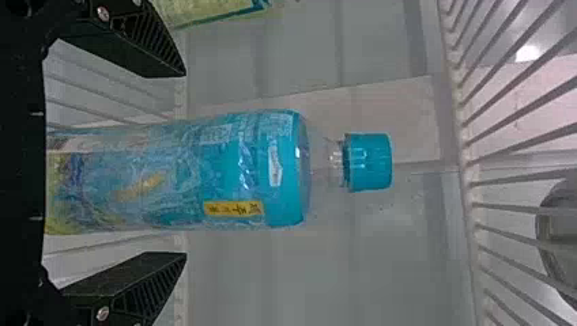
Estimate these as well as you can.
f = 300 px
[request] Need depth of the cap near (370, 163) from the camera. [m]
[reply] ~0.141 metres.
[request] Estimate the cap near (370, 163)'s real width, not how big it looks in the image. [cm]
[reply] ~2.4 centimetres.
